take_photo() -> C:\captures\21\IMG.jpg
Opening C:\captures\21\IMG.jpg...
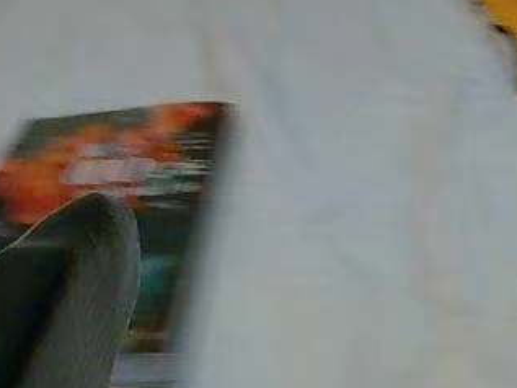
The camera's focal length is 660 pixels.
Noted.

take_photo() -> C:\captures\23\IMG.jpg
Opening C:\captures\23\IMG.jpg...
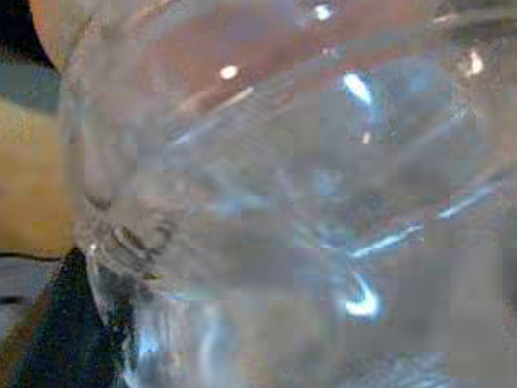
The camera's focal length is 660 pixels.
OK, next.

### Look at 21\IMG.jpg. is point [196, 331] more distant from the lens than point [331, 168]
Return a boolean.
false

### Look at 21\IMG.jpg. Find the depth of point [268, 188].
approximately 38.7 cm

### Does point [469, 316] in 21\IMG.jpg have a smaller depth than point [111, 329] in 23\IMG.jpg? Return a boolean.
false

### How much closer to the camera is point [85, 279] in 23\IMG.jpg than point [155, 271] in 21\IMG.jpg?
24.6 cm

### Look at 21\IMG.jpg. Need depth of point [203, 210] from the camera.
approximately 35.8 cm

